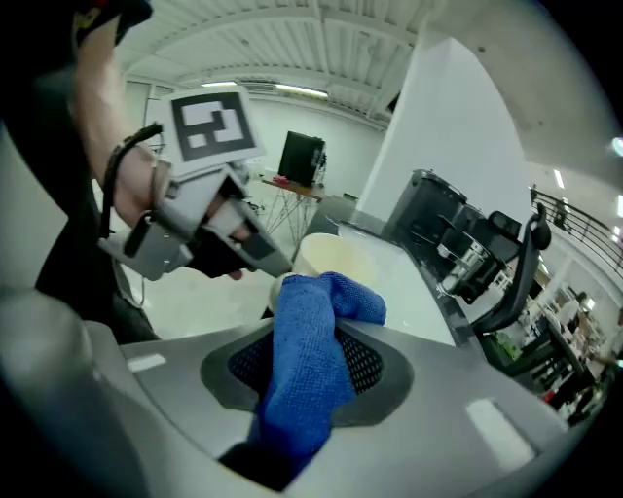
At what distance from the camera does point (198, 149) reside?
63mm

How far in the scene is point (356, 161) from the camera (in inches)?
145.24

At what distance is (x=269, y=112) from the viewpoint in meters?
3.382

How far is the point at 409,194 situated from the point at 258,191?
2769mm

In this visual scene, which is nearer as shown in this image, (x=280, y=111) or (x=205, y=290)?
(x=205, y=290)

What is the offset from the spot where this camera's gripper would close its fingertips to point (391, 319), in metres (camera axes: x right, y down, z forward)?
(0.159, 0.086, 0.132)

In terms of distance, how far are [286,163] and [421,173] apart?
126.3cm

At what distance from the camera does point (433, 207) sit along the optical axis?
1.060 metres

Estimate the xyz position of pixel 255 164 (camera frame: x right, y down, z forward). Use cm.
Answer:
(-153.7, -225.3, 365.7)

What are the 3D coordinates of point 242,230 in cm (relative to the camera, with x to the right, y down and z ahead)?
(-5.5, -1.3, 11.3)

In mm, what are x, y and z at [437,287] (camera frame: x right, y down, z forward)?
(387, 128, 358)

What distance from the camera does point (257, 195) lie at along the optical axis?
8.836ft

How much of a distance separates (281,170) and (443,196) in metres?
1.540

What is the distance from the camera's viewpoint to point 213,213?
98 millimetres

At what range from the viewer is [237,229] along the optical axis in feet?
0.362

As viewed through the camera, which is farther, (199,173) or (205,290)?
(205,290)

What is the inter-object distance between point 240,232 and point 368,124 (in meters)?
4.540

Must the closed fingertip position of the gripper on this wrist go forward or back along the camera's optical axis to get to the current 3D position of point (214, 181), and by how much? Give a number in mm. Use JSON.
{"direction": "back", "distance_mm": 30}

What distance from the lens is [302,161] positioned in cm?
130.7

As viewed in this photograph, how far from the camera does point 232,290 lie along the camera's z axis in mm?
1165

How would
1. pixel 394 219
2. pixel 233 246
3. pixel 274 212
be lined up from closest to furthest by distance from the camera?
pixel 233 246 < pixel 394 219 < pixel 274 212

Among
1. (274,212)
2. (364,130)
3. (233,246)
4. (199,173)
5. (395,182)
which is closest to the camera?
(199,173)

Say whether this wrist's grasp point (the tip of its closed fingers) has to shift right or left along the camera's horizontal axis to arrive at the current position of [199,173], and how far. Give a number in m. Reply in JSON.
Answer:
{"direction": "left", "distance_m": 0.057}

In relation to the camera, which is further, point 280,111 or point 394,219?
point 280,111

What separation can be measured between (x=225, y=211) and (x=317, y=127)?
15.227 ft

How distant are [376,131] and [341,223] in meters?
4.300

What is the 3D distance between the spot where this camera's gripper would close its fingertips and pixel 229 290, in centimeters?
130.3
